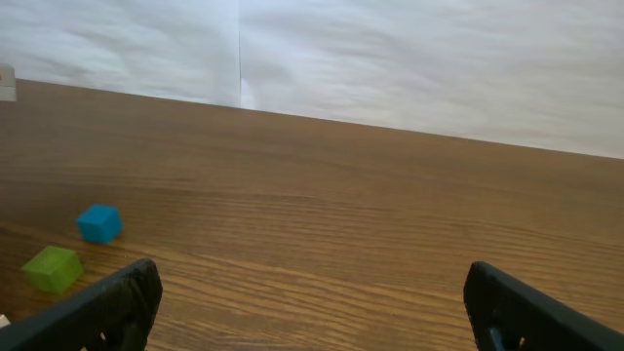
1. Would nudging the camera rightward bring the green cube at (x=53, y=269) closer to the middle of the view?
no
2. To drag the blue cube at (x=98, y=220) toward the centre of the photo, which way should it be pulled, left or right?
right
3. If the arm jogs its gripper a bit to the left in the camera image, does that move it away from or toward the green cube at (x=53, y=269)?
toward
